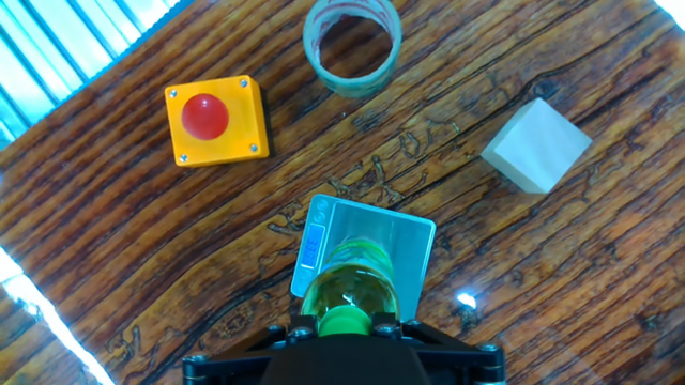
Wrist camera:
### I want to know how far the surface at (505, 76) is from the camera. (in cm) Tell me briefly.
It's 47.4 cm away.

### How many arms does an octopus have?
An octopus has eight arms.

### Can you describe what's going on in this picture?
A dark gripper reaches in from the bottom edge, with a shiny green, glass-like object at its jaws, above a small silver scale. Around it on a brown wooden surface are a yellow box with a red button, a pale block and a roll of tape or similar ring. Bright light comes in at the left side and the top right corner.

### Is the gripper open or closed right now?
It looks partly open, with its jaws on either side of a green object.

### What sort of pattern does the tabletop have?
Dark, streaky wood grain

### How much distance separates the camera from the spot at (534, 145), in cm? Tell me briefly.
41.4 cm.

